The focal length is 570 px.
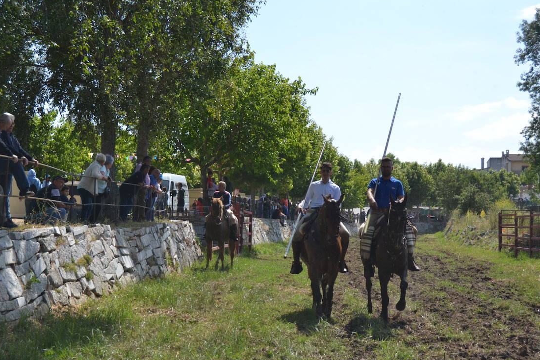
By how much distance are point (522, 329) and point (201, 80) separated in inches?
443

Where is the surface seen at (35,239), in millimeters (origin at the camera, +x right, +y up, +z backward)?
(-3472, -874, -8341)

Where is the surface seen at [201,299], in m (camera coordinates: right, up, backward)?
(-1.25, -2.19, -10.37)

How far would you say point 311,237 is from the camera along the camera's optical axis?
30.6 feet

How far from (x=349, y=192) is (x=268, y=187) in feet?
93.7

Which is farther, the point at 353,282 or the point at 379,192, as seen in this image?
the point at 353,282

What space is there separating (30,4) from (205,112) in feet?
55.4

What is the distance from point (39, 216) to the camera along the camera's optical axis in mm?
9354

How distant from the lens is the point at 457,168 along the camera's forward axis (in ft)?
257

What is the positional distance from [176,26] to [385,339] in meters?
9.68

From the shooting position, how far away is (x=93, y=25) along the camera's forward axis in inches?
492

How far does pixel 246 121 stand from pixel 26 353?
25.5m

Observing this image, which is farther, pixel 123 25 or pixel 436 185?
pixel 436 185

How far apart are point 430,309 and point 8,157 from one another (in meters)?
7.21

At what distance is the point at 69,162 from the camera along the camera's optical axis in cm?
4596

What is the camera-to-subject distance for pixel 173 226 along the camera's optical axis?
16.8m

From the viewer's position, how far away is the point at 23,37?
37.3 ft

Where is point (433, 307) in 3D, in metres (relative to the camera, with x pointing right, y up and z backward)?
(2.87, -2.25, -10.07)

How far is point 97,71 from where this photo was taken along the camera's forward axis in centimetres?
1314

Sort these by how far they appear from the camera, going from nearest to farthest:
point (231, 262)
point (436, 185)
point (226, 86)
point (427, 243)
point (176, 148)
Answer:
point (231, 262)
point (226, 86)
point (176, 148)
point (427, 243)
point (436, 185)

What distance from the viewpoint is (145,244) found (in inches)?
537

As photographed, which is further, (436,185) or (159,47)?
(436,185)

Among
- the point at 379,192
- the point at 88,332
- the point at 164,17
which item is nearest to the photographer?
the point at 88,332
